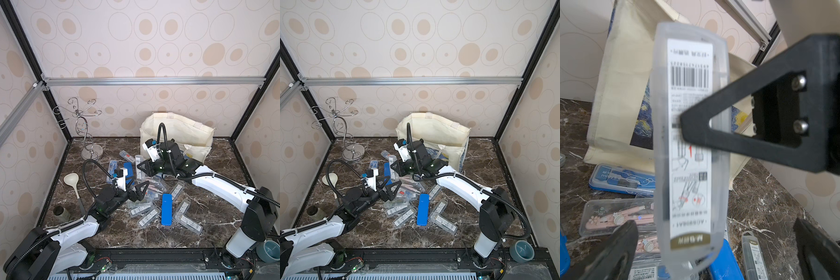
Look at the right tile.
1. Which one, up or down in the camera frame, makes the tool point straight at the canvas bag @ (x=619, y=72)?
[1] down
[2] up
[2] up
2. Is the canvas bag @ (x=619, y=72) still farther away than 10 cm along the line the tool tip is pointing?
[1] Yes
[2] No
[1] Yes
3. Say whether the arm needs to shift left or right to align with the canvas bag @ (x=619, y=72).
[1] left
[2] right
[1] left
